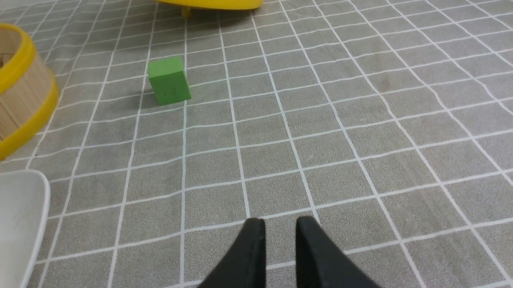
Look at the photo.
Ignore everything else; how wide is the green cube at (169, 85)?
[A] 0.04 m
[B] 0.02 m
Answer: [A] 0.04 m
